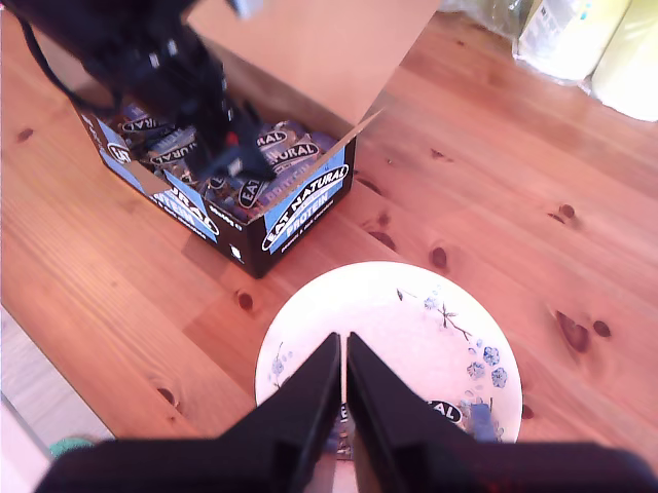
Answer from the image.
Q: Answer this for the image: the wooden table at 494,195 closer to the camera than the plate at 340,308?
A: No.
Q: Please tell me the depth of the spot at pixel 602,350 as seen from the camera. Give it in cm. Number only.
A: 39.7
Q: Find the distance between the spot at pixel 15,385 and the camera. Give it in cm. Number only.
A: 36.7
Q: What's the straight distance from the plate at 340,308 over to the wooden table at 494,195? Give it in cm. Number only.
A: 21.5
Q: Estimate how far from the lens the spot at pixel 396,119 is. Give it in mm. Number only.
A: 549
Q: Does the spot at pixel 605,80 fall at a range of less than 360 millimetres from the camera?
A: No.
